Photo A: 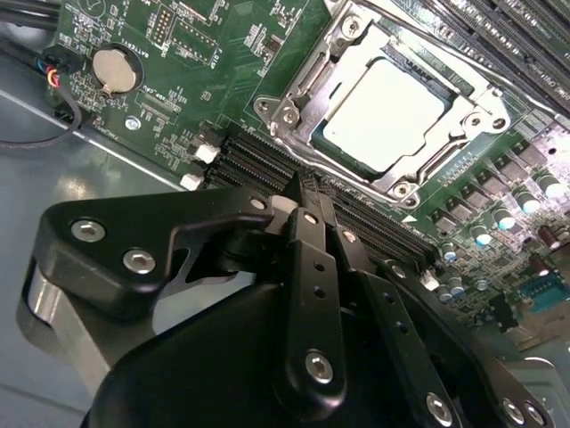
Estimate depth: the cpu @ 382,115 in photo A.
157 mm.
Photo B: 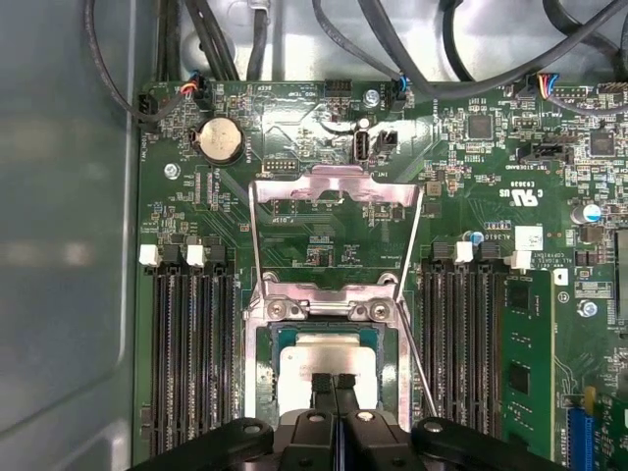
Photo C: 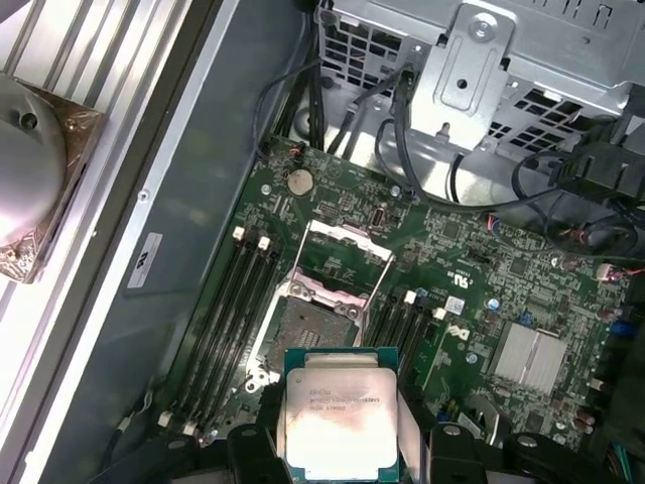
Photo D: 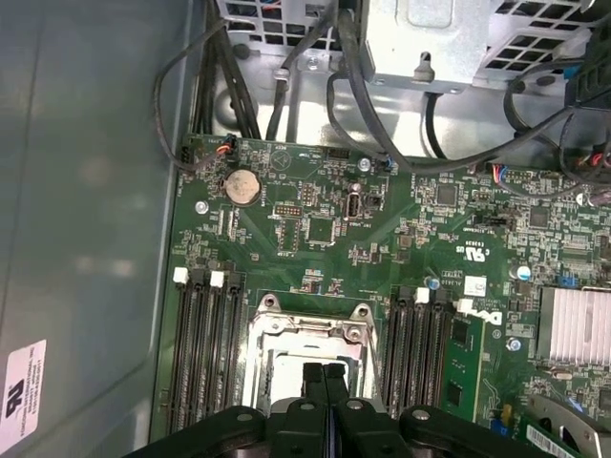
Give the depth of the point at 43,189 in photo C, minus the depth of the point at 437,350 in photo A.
220 mm.
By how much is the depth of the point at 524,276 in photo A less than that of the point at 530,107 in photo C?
44 mm.
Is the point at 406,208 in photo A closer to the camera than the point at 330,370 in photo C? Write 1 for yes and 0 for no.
0
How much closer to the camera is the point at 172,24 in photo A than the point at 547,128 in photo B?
33 mm.
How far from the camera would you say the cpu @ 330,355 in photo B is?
168 mm.
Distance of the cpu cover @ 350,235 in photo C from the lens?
264 mm.
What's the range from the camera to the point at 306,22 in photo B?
202 mm.
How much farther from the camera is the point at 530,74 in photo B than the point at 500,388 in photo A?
94 mm.
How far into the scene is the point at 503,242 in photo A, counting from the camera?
203 mm.
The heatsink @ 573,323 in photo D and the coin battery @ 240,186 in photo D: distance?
209 mm.
